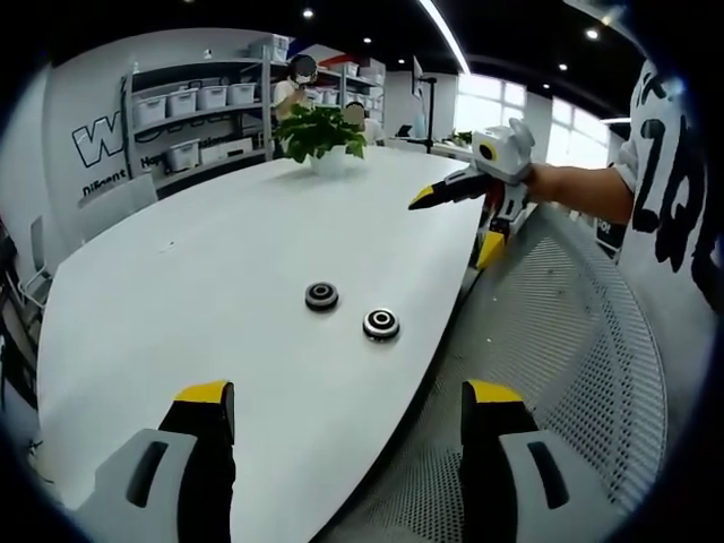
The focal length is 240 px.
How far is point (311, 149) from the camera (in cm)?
80.2
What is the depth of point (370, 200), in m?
0.652
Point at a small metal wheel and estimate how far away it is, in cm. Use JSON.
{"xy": [322, 296], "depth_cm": 30.1}
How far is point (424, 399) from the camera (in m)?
0.227
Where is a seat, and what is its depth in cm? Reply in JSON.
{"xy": [549, 327], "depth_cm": 16.4}
